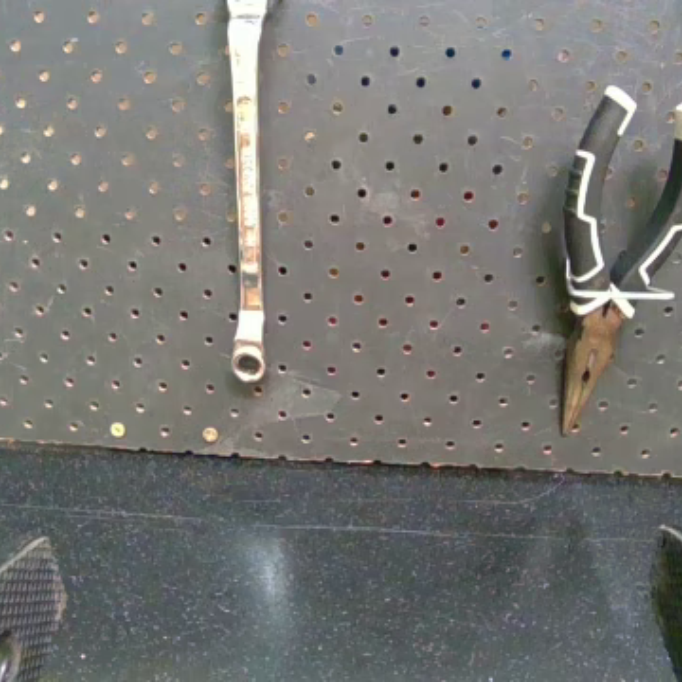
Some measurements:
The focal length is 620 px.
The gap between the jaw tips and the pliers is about 23.3 cm.
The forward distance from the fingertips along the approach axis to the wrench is 20.4 cm.
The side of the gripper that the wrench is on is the left.
